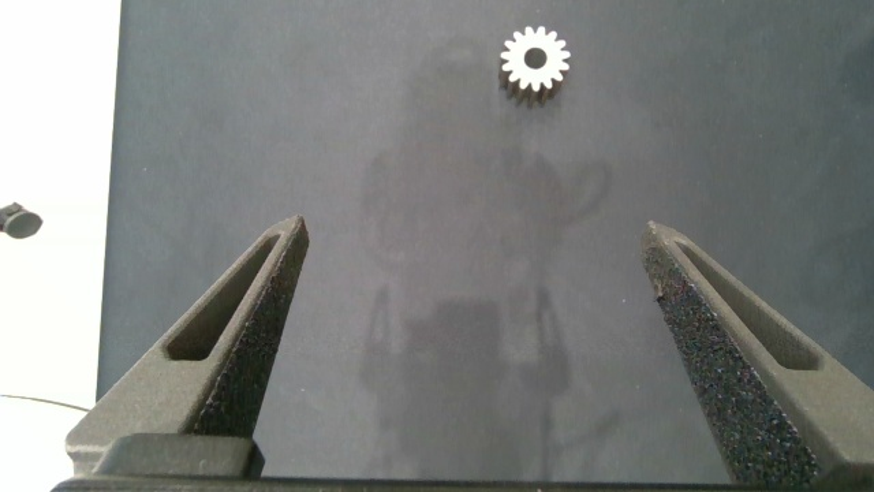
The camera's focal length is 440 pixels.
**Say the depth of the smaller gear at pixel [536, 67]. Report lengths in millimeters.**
I'd say 289 mm.

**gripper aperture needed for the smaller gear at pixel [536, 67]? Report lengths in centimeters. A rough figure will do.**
About 4 cm across.

